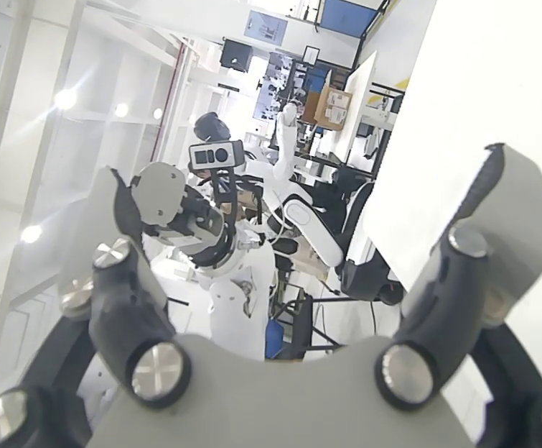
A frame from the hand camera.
Now find how far pixel (131,33) is from pixel (472,329). Report lengths in m. Leave out the unit.
Answer:
4.66
How far does pixel (99,117) sit from pixel (512,200)? Report lengths in m. Leave out the unit.
Answer:
4.51
What's the straight distance from pixel (29,267) over to pixel (10,312)? Report lengths in m. Leave out the unit.
Answer:
0.41
